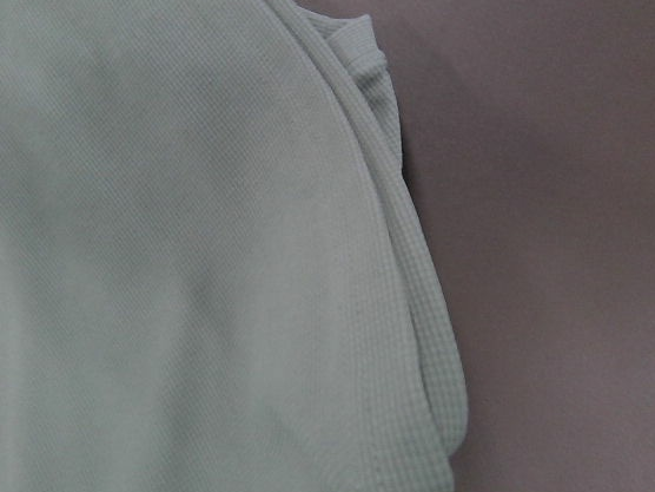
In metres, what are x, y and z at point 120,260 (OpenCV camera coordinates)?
(-0.095, 0.006, 0.250)

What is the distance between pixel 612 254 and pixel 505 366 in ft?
0.204

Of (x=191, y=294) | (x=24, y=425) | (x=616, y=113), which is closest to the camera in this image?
(x=616, y=113)

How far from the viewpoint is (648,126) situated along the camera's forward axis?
0.211 meters

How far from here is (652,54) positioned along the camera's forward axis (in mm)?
210

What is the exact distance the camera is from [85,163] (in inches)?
9.85

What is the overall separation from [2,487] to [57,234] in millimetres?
132

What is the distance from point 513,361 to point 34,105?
244 millimetres

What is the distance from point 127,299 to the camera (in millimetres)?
250

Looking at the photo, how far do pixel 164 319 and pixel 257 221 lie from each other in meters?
0.062

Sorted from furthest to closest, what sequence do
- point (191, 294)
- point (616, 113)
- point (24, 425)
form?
point (24, 425)
point (191, 294)
point (616, 113)

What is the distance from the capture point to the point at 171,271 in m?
0.243

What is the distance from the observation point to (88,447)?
25.5 cm

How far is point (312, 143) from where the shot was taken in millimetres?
226

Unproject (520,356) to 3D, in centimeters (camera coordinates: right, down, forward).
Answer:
(8.0, 4.6, 22.9)

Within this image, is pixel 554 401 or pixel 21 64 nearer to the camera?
pixel 554 401

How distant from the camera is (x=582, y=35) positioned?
21.3 cm

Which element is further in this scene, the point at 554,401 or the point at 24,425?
the point at 24,425

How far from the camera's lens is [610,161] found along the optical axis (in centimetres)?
21.5

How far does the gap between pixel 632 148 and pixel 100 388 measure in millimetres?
251

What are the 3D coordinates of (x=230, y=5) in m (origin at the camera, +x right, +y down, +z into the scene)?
(-0.042, -0.104, 0.232)

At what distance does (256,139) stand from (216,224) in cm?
4.1

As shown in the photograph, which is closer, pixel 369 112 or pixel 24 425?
pixel 369 112
